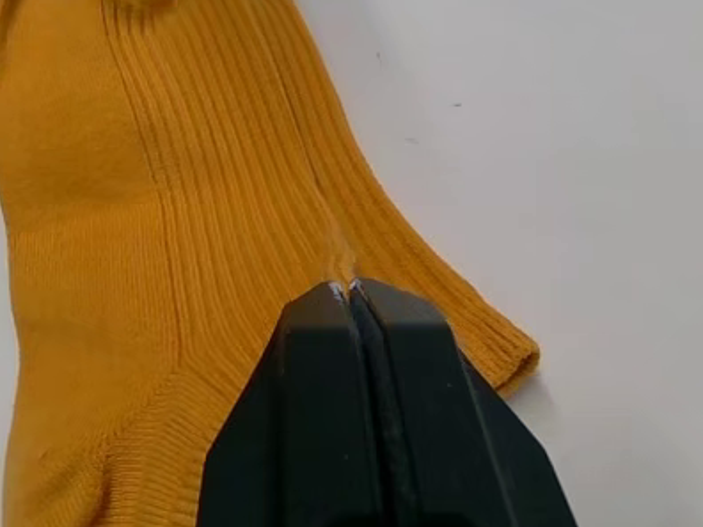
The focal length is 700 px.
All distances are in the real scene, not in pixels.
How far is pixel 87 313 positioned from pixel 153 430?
0.109 ft

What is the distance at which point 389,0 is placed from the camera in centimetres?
20.6

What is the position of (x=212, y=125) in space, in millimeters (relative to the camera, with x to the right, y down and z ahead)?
(-34, -34, 166)

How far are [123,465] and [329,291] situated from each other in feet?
0.201

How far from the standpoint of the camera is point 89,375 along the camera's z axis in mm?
137

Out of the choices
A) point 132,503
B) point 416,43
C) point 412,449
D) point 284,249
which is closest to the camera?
point 412,449

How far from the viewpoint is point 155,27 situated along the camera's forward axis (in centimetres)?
18.2

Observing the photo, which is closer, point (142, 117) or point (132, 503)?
point (132, 503)

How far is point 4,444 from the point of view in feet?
0.469

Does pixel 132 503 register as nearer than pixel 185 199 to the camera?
Yes

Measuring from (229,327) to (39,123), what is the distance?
3.01 inches

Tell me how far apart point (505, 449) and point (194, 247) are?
3.88 inches

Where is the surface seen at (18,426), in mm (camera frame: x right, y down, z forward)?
(-68, 34, 138)

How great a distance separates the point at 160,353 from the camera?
13.6 centimetres

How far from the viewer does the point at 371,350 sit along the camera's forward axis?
0.073m

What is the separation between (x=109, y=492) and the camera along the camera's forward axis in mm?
122

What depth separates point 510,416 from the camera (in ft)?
0.232

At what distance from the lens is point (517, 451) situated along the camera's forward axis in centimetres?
6.7

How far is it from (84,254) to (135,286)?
1.7 centimetres

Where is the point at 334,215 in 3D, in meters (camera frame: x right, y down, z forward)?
(-0.004, -0.010, 0.153)

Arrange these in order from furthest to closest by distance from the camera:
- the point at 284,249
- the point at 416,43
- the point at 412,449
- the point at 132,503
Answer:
the point at 416,43
the point at 284,249
the point at 132,503
the point at 412,449

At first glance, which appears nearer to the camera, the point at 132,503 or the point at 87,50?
the point at 132,503

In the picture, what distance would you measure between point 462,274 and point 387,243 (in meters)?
0.021
